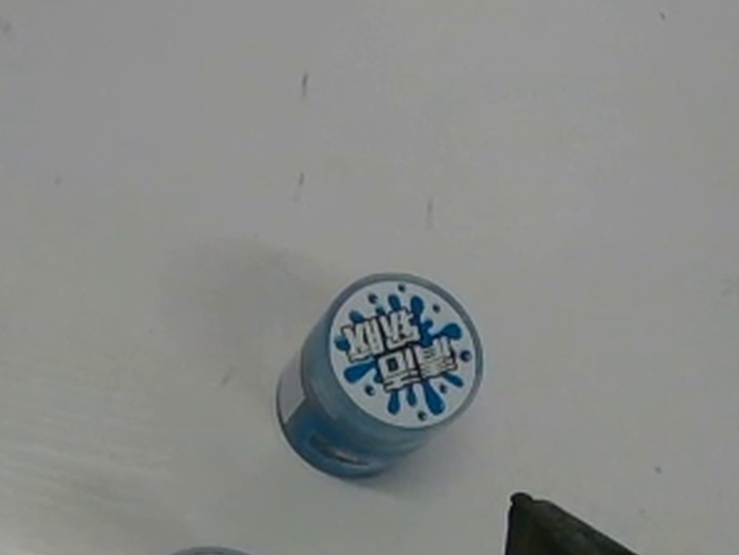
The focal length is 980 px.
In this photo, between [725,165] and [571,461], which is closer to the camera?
[571,461]

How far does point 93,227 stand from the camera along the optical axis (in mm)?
420

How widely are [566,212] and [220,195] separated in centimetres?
17.5

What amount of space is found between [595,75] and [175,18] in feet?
0.74

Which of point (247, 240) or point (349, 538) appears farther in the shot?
point (247, 240)

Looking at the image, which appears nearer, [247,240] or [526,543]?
[526,543]

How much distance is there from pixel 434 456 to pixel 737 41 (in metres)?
0.33

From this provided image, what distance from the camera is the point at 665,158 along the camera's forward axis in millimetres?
542

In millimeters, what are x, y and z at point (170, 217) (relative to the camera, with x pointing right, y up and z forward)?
(-88, 26, 434)

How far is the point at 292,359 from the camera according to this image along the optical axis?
0.41m

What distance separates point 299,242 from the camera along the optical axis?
449 millimetres

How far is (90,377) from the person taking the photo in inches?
15.39

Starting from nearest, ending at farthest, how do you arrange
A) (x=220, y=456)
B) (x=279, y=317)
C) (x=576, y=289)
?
(x=220, y=456) < (x=279, y=317) < (x=576, y=289)

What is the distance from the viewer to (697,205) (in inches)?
21.08

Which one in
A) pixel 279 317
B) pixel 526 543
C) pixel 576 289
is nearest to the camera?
pixel 526 543

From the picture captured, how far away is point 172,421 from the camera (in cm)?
39.4

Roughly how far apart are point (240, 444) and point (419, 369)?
0.09 meters

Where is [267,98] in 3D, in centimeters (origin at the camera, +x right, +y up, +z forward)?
(-4.9, 8.4, 47.7)

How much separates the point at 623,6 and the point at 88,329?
35.7cm

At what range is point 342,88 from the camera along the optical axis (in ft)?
1.62

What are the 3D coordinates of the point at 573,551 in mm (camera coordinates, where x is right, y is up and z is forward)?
(24, -32, 115)

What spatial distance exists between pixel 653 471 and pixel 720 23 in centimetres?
28.2

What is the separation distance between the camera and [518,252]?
0.49 m
